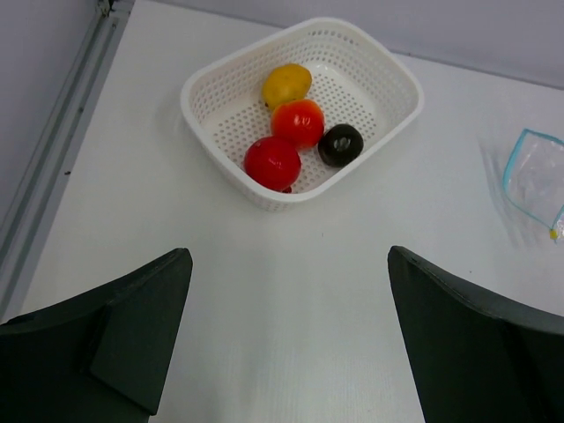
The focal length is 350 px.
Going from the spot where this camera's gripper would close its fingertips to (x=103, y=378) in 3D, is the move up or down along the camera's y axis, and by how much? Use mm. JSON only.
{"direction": "down", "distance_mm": 21}

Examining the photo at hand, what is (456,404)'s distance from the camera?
0.291 ft

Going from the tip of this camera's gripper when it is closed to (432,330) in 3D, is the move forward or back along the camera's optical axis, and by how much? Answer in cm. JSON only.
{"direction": "back", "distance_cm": 4.5}

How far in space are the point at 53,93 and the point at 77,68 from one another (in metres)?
0.066

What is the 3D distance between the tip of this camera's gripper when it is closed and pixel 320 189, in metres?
0.280

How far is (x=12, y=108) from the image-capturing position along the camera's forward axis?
0.436 meters

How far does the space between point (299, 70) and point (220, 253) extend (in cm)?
30.6

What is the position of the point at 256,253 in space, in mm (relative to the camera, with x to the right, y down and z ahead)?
(-40, 55, 460)

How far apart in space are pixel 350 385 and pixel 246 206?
0.869ft

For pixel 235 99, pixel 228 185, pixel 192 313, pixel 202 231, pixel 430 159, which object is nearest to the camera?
pixel 192 313

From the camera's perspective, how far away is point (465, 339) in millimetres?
84

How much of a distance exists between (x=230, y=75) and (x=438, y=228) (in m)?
0.394

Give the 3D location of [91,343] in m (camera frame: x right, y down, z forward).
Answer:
(-0.044, 0.030, 0.077)

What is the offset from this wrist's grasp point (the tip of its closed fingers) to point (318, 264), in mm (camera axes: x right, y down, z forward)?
(43, 53, 321)

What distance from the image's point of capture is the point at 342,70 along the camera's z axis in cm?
62.6

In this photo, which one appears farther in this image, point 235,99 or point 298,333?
point 235,99

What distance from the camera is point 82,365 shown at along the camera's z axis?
7.4cm

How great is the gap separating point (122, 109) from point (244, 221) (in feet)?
0.835

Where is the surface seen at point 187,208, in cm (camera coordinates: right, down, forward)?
(-13.5, -0.5, 46.7)

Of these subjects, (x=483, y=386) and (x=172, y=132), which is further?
(x=172, y=132)

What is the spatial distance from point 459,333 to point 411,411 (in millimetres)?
402

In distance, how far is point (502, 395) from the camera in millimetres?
70

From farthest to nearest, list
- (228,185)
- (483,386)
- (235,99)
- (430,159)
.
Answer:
(430,159), (235,99), (228,185), (483,386)

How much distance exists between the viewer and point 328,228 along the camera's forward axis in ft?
1.631

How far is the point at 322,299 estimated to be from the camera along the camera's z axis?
450 mm

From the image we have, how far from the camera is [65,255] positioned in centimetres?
40.9
